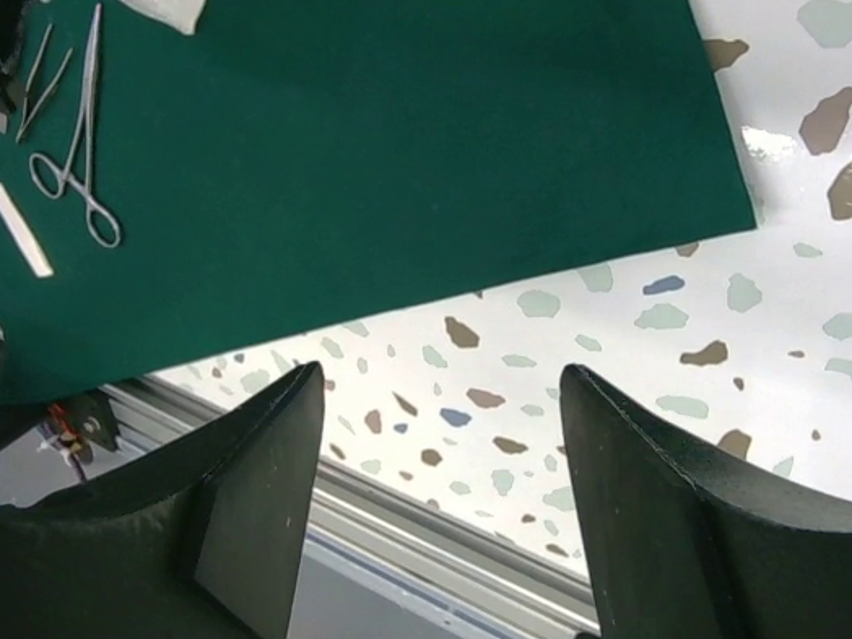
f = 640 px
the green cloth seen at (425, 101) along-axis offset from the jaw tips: 0.136 m
